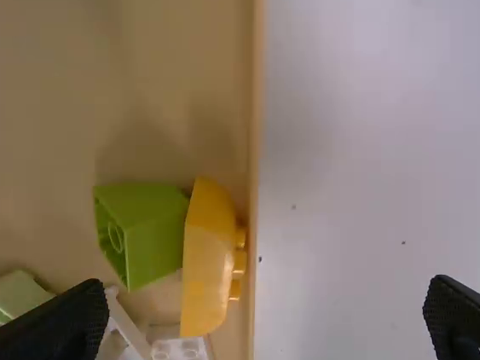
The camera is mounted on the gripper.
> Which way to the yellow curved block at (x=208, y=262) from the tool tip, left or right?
left
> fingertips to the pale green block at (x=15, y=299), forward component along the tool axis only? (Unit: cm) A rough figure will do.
4
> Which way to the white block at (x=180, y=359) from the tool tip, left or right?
left
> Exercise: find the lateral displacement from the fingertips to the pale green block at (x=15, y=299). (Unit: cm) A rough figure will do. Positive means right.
-11
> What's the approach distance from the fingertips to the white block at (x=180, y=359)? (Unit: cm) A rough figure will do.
6
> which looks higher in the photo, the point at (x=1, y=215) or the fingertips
the point at (x=1, y=215)
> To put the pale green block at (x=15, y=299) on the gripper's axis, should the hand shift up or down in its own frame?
down
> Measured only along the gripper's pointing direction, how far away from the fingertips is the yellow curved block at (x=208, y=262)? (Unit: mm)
29
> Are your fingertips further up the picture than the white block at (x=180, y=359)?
yes
